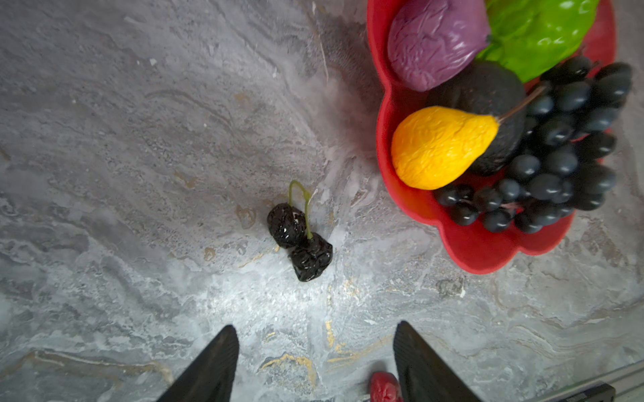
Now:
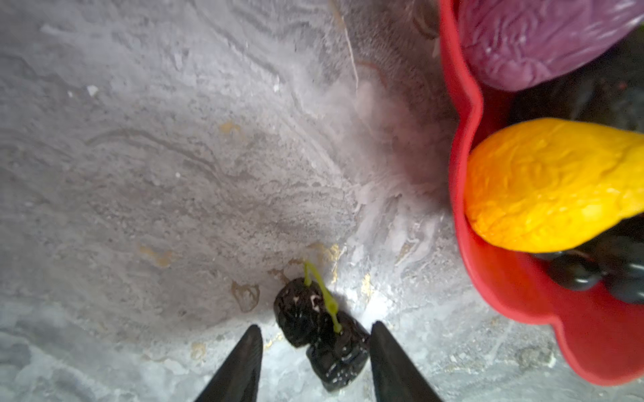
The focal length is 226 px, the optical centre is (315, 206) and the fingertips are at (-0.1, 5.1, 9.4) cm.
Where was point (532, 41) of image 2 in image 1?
[421, 60]
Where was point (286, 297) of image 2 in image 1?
[276, 210]
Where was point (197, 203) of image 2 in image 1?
[216, 146]
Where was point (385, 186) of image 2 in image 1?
[344, 149]
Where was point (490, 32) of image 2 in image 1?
[402, 54]
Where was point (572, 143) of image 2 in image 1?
[442, 117]
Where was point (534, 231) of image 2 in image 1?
[425, 168]
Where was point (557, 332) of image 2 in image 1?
[440, 231]
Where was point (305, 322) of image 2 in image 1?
[288, 231]
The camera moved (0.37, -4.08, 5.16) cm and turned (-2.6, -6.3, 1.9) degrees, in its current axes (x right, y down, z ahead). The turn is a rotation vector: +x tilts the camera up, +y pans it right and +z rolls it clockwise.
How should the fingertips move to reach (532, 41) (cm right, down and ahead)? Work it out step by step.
Match in image 1: (421, 60)
Lens distortion: small
Corrected for the turn = (421, 60) rotated by (2.6, 6.3, -1.9) degrees = (452, 31)
Disparity in x = 452 - 532 = -80 px
Pixels from centre = 452 - 315 = 137 px
Depth = (focal length · move right - pixels from centre · move ahead) / disparity = (226 · 0.37 - 137 · 5.16) / (-80) = (83.62 - 706.92) / (-80) = -623.3 / (-80) = 7.8 cm
Right of the camera ≈ 7.5 cm
Down from the camera ≈ -5.3 cm
From the fingertips = (right, down, depth) - fingertips = (7.5, -5.3, 7.8) - (-0.1, 5.1, 9.4) = (7.6, -10.4, -1.6) cm
Between the fingers? no
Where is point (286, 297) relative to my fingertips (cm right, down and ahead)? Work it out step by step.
Match in image 1: (276, 210)
Lens distortion: small
Corrected for the turn = (276, 210) rotated by (2.6, 6.3, -1.9) degrees = (301, 201)
Disparity in y = 201 - 297 = -96 px
Pixels from centre = 201 - 206 = -5 px
Depth = (focal length · move down - pixels from centre · move ahead) / disparity = (226 · (-4.08) - (-5) · 5.16) / (-96) = (-922.08 - (-25.8)) / (-96) = -896.28 / (-96) = 9.3 cm
Right of the camera ≈ -1.2 cm
Down from the camera ≈ 3.5 cm
From the fingertips = (right, down, depth) - fingertips = (-1.2, 3.5, 9.3) - (-0.1, 5.1, 9.4) = (-1.1, -1.6, -0.1) cm
Between the fingers? maybe
